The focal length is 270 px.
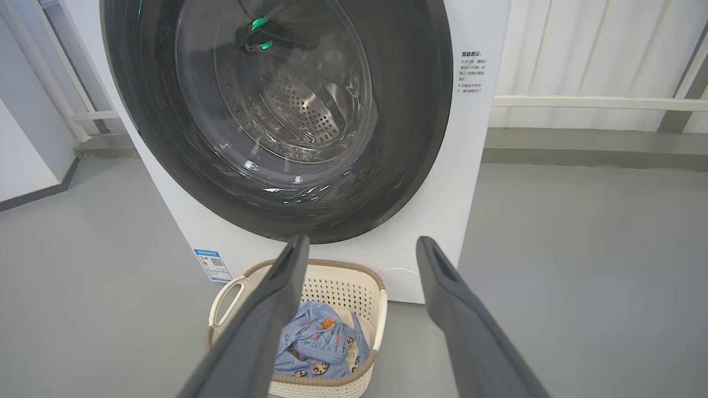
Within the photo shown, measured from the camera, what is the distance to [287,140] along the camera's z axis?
46.3 cm

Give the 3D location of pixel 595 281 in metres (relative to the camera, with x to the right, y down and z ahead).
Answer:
(0.548, 0.190, 0.599)

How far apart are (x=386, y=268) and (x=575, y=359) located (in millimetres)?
369

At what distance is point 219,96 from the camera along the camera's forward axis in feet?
1.404

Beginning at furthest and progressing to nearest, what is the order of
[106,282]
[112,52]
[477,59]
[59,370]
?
[106,282]
[59,370]
[112,52]
[477,59]

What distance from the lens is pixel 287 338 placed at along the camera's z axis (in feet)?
1.498

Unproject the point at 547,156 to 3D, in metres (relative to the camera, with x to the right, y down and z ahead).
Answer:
(0.779, -0.165, 1.079)

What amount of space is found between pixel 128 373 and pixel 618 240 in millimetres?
1167

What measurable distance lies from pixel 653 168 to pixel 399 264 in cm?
118.4

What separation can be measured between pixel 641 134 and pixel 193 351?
1714 millimetres

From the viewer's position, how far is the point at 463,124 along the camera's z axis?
0.346 metres

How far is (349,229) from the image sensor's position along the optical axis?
0.419 metres

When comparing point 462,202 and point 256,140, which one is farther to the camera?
point 256,140

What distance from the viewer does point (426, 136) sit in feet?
1.045

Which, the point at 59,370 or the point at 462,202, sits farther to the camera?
the point at 59,370

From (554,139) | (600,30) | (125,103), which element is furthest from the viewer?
(554,139)

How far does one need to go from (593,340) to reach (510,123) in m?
0.970

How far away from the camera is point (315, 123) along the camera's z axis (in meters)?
0.437

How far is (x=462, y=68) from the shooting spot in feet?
1.021

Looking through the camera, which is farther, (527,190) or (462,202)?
(527,190)

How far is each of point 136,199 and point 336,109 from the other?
1024 millimetres

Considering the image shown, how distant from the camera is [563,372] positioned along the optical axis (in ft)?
1.485

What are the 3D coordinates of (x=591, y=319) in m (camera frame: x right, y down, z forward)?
(0.477, 0.244, 0.527)
